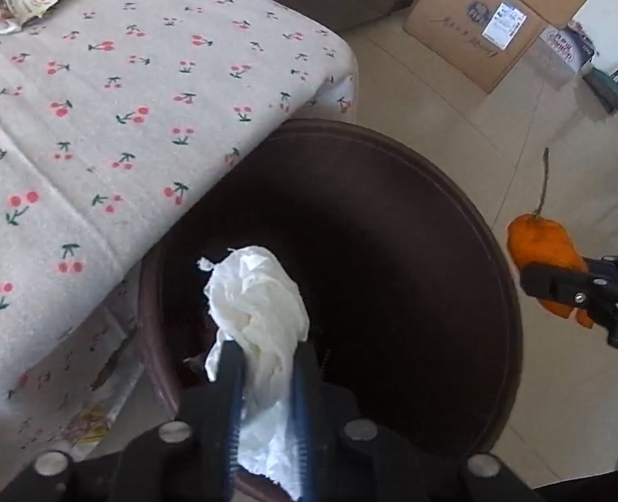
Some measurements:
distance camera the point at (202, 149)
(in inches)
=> 7.5 inches
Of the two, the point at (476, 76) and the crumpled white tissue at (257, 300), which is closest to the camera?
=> The crumpled white tissue at (257, 300)
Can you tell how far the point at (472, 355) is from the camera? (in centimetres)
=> 29.1 centimetres
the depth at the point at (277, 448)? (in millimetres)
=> 110 millimetres
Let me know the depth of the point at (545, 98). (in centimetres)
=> 130.6 centimetres
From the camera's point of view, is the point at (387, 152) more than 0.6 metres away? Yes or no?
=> No
